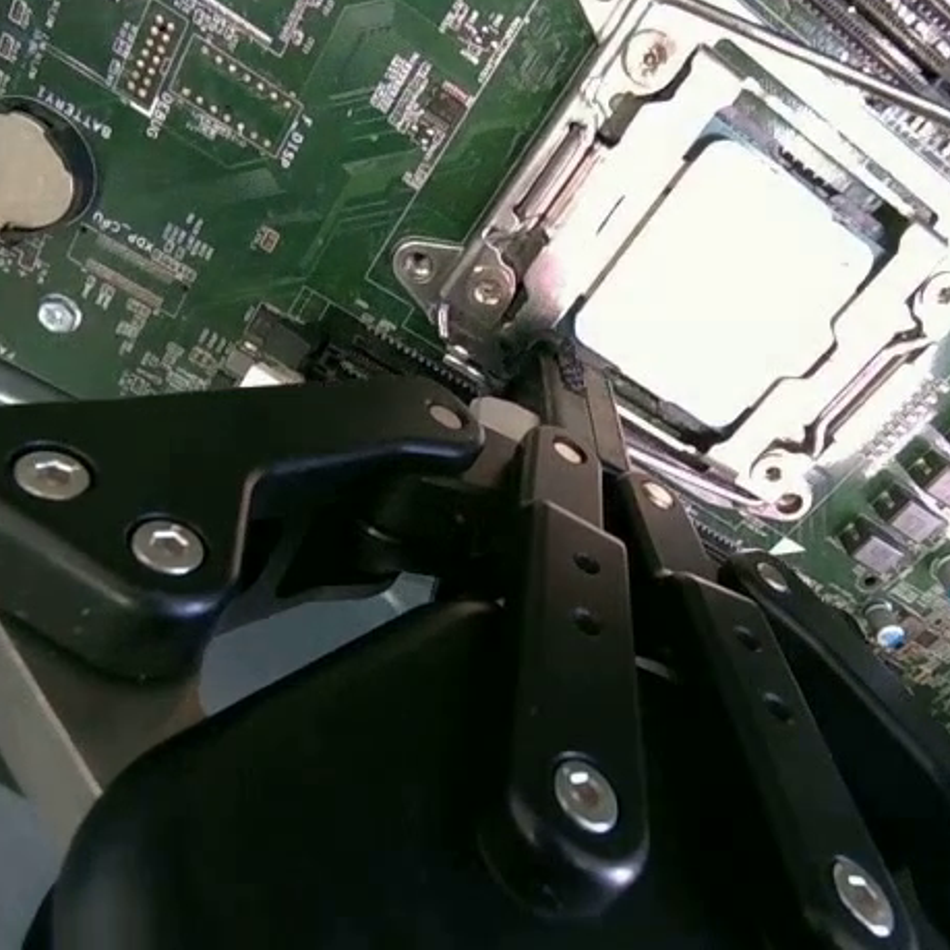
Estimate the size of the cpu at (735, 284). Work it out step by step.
Actual size ≈ 4.4 cm
Endpoints: (654, 391), (808, 189)
Size in the image = sqrt((808 - 654)^2 + (391 - 189)^2) = 254 px
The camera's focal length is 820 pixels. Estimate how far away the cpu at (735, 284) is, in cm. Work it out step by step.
Distance = focal length * actual size / size in the image = 820 * 4.4 / 254 = 14.2 cm
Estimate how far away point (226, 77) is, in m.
0.14
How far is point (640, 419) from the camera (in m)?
0.17
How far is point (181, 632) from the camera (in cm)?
7.1
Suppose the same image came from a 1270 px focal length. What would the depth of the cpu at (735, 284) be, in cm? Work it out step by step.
Distance = focal length * actual size / size in the image = 1270 * 4.4 / 254 = 22.0 cm
